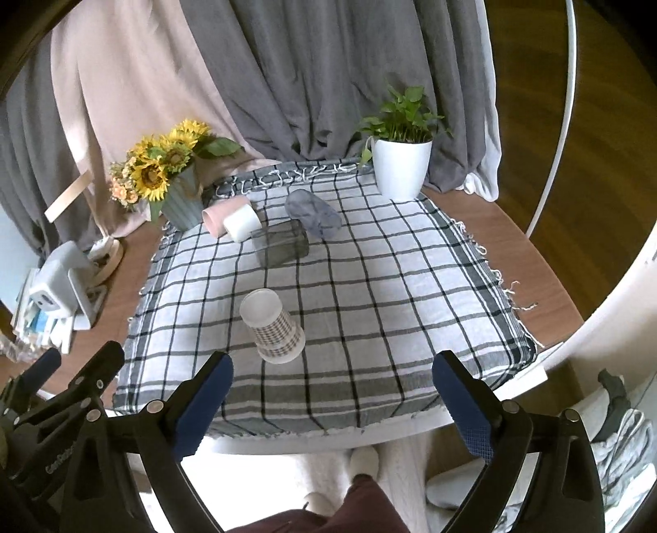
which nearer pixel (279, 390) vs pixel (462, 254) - pixel (279, 390)
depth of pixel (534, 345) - 29.7 cm
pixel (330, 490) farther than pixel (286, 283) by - 30.9 cm
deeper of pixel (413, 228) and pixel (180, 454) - pixel (413, 228)
